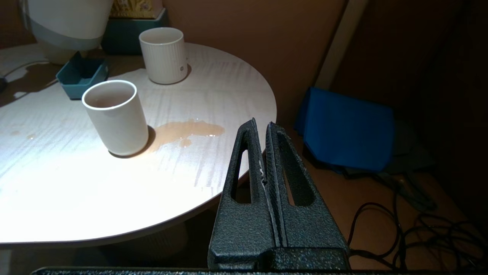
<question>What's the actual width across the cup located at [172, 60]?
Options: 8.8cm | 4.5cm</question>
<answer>8.8cm</answer>
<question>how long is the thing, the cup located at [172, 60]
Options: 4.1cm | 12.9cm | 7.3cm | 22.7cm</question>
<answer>12.9cm</answer>
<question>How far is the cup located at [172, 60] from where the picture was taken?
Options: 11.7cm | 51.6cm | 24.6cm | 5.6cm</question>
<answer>51.6cm</answer>
